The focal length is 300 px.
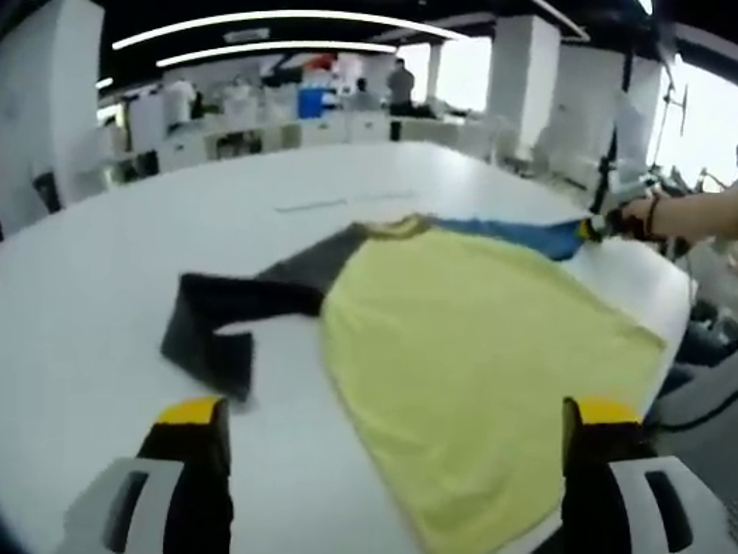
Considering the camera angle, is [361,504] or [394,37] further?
[394,37]

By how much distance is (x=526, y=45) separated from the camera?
9.447 ft

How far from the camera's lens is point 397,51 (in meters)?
5.393

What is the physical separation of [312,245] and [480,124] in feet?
8.328

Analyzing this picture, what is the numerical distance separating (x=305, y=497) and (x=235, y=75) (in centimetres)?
710.6

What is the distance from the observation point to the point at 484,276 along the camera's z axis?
36.7cm

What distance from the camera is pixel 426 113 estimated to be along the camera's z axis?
2.679 metres

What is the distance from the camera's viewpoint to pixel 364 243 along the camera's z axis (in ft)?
1.381

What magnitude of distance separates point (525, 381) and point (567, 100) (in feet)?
17.625

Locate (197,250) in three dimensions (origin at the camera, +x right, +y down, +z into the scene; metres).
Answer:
(-0.268, -0.040, 0.411)

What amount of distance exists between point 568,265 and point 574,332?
0.171 meters

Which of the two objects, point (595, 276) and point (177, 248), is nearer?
point (595, 276)

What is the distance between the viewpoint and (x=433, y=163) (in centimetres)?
88.5

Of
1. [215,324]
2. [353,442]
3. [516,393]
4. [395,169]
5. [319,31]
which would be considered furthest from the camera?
[319,31]

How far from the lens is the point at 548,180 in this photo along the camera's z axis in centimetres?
358.1

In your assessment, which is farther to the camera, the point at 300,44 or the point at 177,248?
the point at 300,44

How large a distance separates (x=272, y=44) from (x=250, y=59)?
55.9 centimetres

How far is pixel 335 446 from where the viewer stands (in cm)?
19.0

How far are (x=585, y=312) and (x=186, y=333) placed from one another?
0.458 m

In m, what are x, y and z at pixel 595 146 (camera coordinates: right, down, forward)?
(3.466, -2.046, 3.326)

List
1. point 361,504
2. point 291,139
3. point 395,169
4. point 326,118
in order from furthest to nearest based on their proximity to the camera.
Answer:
point 291,139 > point 326,118 > point 395,169 > point 361,504

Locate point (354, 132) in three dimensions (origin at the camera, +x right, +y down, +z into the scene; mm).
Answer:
(-137, -1224, 2342)

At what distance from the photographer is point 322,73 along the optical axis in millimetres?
5236
